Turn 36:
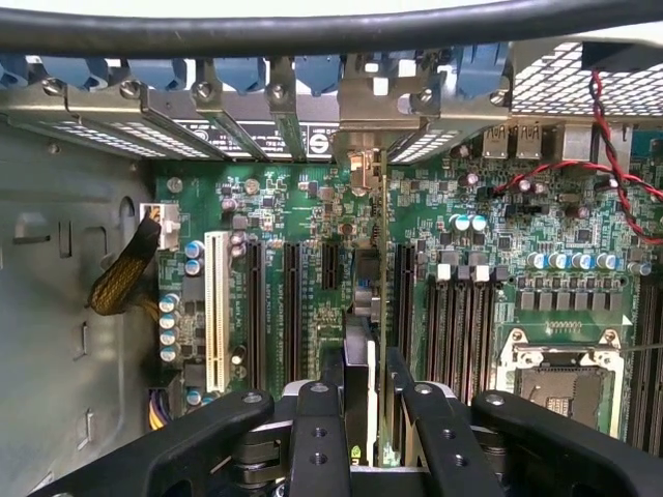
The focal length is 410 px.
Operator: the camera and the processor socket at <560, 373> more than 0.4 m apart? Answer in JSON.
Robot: {"answer": false}
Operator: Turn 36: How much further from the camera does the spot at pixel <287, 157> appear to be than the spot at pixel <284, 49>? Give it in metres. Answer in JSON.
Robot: {"answer_m": 0.143}
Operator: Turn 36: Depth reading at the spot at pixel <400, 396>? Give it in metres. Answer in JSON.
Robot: {"answer_m": 0.114}
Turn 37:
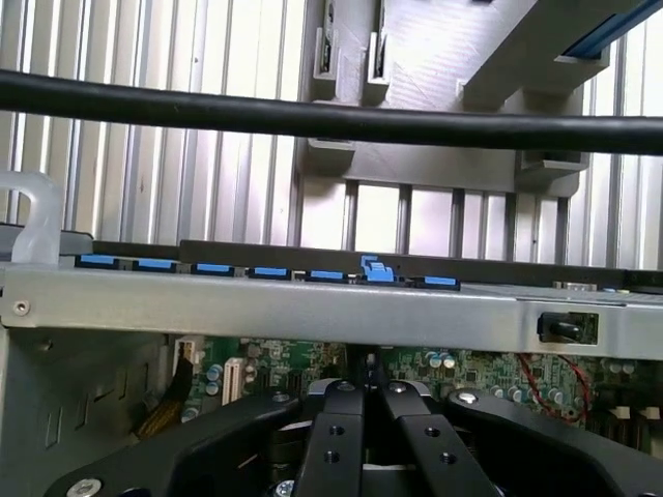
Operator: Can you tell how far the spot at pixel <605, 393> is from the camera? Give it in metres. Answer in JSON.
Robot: {"answer_m": 0.274}
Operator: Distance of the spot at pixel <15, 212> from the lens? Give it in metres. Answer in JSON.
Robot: {"answer_m": 0.282}
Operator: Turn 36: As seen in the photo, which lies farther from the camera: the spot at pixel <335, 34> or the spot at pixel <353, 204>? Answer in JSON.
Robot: {"answer": "spot at pixel <353, 204>"}
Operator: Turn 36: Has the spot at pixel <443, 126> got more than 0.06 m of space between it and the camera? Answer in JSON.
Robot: {"answer": true}
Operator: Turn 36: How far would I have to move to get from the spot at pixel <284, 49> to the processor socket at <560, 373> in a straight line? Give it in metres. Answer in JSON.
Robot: {"answer_m": 0.240}
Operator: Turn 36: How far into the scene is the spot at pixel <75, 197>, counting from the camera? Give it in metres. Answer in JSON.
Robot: {"answer_m": 0.161}
